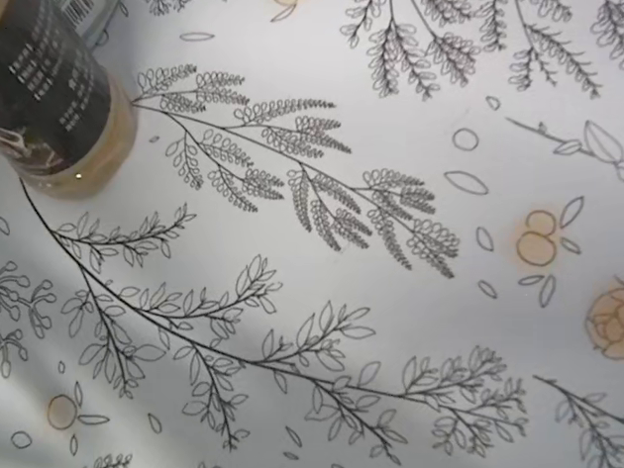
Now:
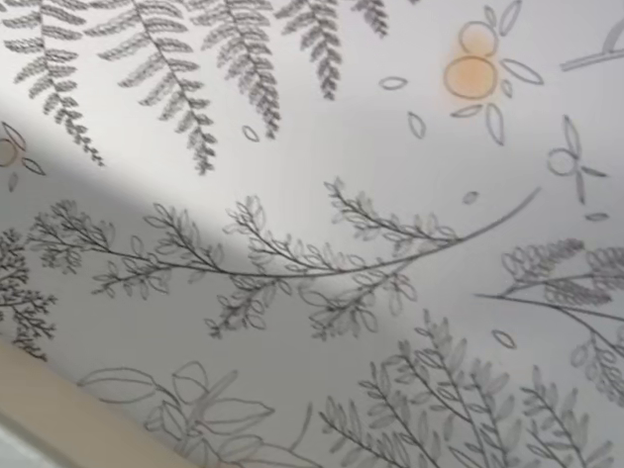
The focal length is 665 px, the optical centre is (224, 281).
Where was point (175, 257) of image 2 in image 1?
out of view
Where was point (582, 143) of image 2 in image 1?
out of view
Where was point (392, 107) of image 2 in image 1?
out of view
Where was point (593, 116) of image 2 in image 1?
out of view
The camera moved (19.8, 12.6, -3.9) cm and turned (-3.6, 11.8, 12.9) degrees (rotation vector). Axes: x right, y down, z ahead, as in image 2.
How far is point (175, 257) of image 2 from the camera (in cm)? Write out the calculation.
Same point in image 1: out of view, so can't triangulate
Estimated depth ~ 17.4 cm
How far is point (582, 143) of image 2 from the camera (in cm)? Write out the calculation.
Same point in image 1: out of view, so can't triangulate
Estimated depth ~ 16.7 cm
